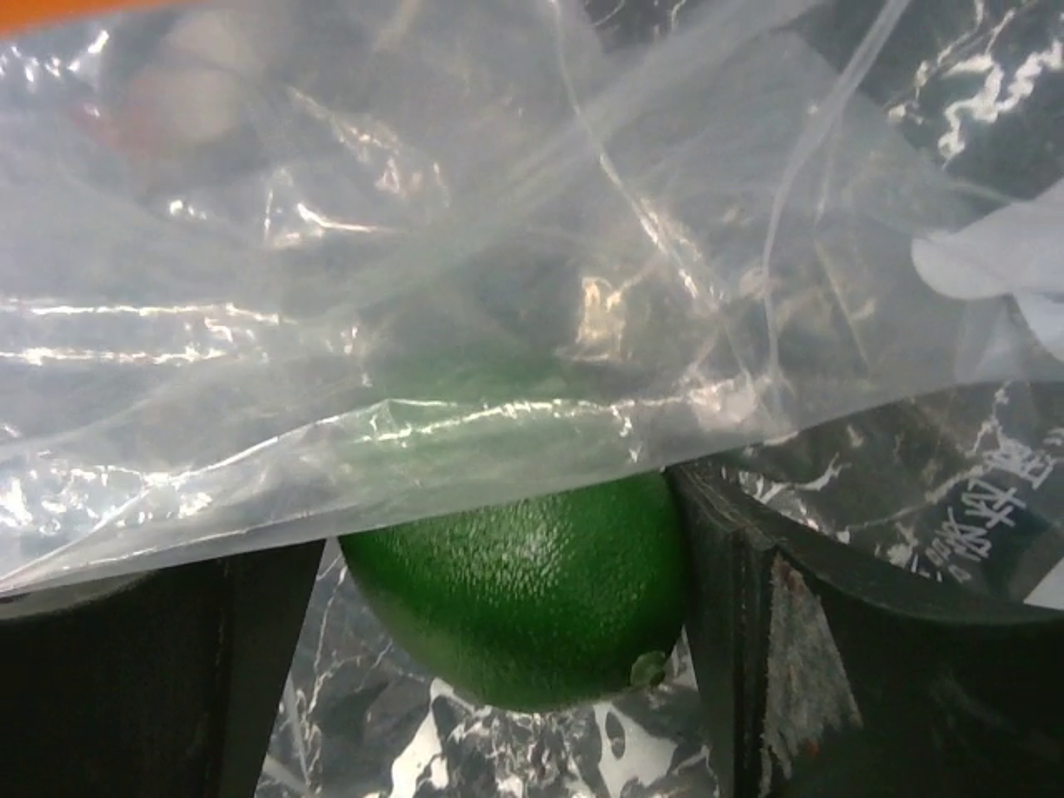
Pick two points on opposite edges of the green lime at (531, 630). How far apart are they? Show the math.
True size ≈ 3.7 cm
Endpoints: (506, 506), (548, 711)
Size in the image = √((548 - 506)² + (711 - 506)²) = 209 px
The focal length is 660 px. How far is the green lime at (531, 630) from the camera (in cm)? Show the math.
Depth = focal length · true size / size in the image = 660 · 3.7 / 209 = 11.7 cm
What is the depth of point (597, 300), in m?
0.169
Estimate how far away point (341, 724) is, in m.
0.208
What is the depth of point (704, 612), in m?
0.115
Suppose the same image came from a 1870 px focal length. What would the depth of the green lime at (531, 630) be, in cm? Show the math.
Depth = focal length · true size / size in the image = 1870 · 3.7 / 209 = 33.1 cm
